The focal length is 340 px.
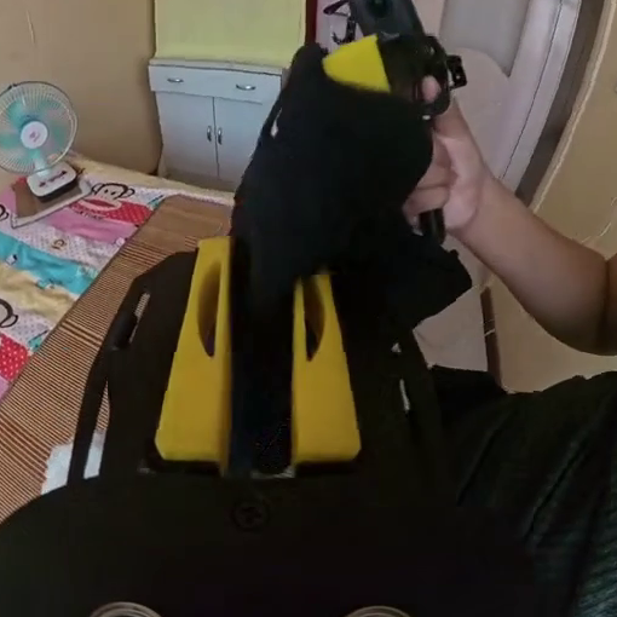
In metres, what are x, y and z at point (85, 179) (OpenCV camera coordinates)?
(-0.999, -0.549, 1.228)

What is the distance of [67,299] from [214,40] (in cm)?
183.9

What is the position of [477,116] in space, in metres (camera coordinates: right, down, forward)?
(1.195, -1.238, 1.923)

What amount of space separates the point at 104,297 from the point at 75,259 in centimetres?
22.9

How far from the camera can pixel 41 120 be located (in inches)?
35.03

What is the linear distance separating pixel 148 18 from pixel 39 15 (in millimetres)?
816

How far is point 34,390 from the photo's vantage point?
718 millimetres

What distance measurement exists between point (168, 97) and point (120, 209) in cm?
132.2

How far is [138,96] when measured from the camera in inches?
67.48

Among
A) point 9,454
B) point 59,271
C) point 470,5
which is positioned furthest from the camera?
point 470,5

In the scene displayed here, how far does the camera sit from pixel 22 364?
29.42 inches

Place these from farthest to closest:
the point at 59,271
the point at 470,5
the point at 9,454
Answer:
the point at 470,5
the point at 59,271
the point at 9,454

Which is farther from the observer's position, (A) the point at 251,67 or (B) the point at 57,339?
(A) the point at 251,67

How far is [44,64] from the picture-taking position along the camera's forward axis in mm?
981

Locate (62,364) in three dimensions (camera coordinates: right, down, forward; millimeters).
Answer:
(-663, 182, 777)

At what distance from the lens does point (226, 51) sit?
1.688m

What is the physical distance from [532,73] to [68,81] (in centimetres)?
279.1

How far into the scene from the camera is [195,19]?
1.537 metres

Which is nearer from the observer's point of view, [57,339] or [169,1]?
[57,339]

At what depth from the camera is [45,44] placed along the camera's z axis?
0.922 m

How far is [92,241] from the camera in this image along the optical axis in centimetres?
104.0

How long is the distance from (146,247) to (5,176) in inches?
37.18

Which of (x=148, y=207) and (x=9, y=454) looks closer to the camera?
(x=9, y=454)
